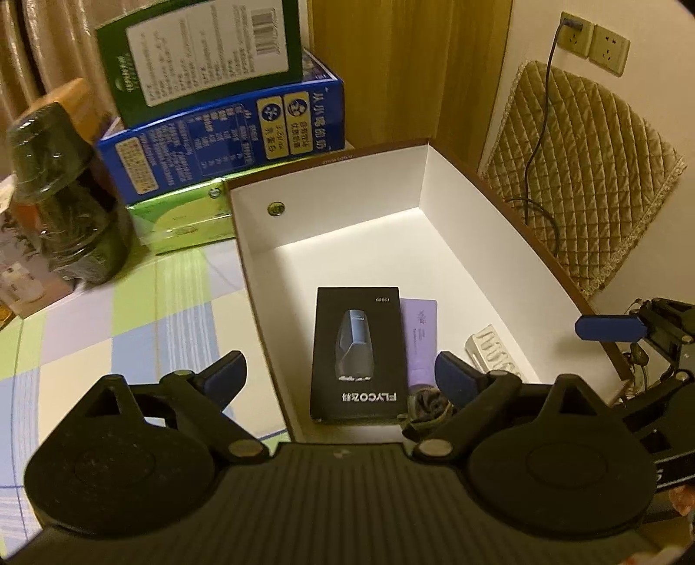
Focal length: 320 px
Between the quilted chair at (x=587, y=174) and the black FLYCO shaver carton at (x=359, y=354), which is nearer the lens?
black FLYCO shaver carton
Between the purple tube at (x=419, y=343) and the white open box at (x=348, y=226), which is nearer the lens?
purple tube
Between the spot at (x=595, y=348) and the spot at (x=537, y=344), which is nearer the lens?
spot at (x=595, y=348)
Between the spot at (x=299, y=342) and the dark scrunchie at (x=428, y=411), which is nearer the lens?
dark scrunchie at (x=428, y=411)
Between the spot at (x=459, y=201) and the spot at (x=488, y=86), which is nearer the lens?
spot at (x=459, y=201)
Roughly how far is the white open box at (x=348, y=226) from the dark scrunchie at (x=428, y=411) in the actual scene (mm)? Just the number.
259
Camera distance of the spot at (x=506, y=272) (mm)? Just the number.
303
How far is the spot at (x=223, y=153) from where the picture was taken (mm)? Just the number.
324
